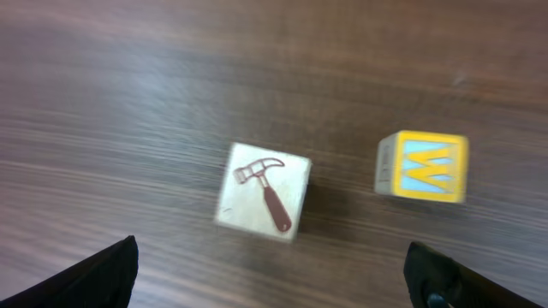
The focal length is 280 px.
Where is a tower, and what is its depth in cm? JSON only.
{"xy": [261, 198], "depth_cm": 9.8}
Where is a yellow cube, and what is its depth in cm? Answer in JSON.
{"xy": [424, 167], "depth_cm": 12.5}
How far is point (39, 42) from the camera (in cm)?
18.8
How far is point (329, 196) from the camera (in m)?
0.156
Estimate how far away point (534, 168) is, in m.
0.148
